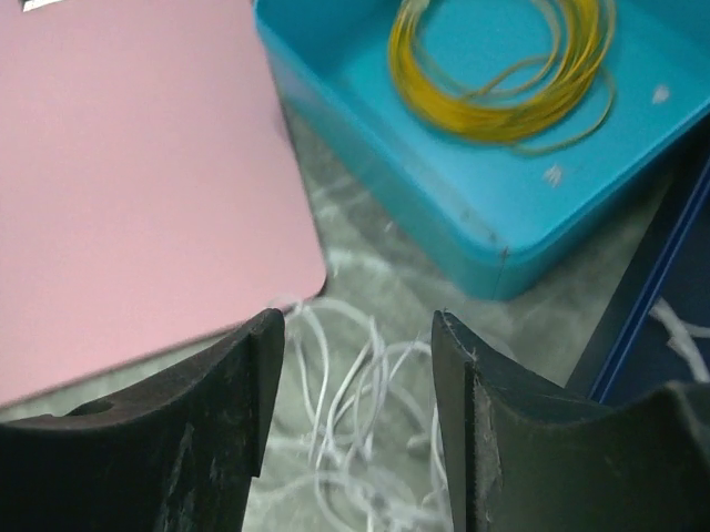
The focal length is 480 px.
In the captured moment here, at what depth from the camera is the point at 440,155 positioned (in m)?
0.248

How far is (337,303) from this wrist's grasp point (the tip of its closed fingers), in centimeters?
8.3

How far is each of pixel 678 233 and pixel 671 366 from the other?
0.217 feet

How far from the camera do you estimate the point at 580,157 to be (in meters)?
0.233

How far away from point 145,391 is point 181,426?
18 mm

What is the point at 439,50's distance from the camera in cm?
27.1

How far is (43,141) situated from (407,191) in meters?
0.243

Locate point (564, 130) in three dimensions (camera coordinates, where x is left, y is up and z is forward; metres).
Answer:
(-0.107, 0.069, 0.240)

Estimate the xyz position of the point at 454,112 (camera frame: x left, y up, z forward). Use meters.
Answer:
(-0.051, 0.078, 0.242)

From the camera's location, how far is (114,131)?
29.4 centimetres

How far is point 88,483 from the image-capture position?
0.053 meters

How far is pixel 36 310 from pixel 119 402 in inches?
8.71

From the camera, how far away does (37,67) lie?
0.326 metres

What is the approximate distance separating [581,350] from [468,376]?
0.139 meters

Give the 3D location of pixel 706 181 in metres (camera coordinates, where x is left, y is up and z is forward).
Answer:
(-0.124, 0.030, 0.163)

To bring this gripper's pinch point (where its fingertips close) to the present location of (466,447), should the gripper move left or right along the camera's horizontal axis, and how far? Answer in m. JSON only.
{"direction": "right", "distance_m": 0.020}

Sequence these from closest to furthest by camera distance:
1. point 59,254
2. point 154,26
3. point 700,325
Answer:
1. point 700,325
2. point 59,254
3. point 154,26

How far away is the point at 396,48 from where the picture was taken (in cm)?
26.3

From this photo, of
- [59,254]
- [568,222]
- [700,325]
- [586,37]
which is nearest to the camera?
[568,222]

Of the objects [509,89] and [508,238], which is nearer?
[508,238]

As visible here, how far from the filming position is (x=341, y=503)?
0.658 feet

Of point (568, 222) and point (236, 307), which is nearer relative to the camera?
point (568, 222)

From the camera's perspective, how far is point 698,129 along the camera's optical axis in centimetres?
18.5

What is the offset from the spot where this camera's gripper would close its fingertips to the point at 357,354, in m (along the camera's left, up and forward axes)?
(-0.001, -0.022, 0.072)

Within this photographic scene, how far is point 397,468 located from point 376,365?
4.4 cm

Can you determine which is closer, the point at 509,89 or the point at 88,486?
the point at 88,486

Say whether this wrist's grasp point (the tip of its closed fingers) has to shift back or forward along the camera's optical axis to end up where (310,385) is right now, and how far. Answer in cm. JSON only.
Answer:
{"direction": "forward", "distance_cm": 7.1}
